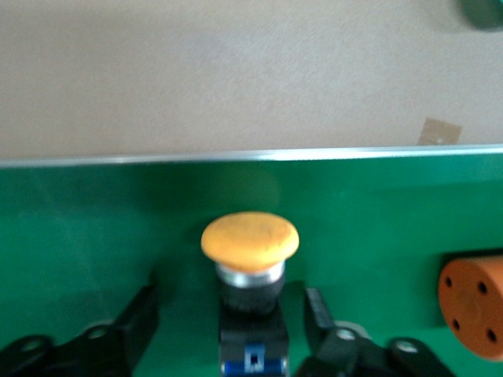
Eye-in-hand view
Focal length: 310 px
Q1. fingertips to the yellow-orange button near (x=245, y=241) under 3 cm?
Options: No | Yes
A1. No

